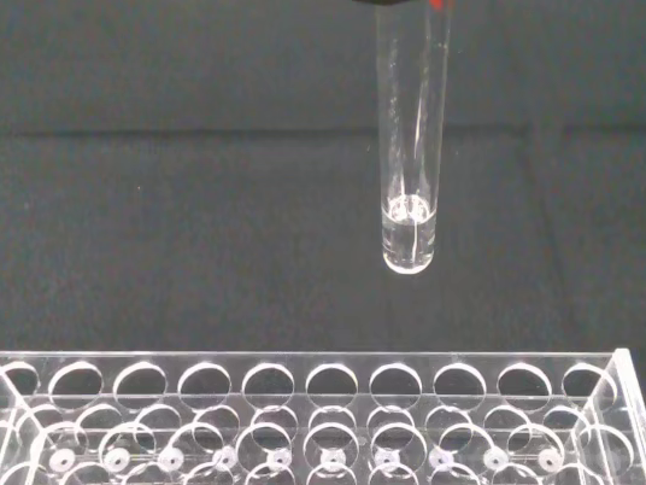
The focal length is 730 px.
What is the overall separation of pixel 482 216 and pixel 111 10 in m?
0.327

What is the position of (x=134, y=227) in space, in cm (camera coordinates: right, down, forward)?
(-10.7, -0.9, 42.1)

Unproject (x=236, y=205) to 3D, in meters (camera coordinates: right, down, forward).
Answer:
(-0.050, -0.022, 0.431)

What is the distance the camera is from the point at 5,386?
300 mm

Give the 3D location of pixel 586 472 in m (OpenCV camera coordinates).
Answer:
(0.109, 0.096, 0.305)

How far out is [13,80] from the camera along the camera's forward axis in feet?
1.675

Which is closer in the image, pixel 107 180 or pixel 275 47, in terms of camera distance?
pixel 107 180

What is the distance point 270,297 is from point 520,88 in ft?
0.762

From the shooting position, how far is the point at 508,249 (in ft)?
1.331

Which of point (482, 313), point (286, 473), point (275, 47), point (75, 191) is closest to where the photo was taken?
point (286, 473)

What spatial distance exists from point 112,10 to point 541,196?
34.6 cm

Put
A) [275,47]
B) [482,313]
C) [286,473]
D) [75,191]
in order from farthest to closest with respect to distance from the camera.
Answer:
[275,47]
[75,191]
[482,313]
[286,473]

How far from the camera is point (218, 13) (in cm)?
55.5

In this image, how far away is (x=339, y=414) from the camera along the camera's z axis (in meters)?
0.336

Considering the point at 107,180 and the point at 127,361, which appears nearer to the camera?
the point at 127,361

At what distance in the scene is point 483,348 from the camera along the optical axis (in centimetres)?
36.5

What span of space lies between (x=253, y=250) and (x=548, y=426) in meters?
0.179

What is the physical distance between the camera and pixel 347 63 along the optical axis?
515 mm

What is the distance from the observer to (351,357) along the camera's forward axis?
0.949ft

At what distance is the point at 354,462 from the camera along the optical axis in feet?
1.052

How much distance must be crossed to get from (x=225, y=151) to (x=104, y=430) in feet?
0.637

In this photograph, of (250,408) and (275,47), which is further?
(275,47)

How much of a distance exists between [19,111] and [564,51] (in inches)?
14.60
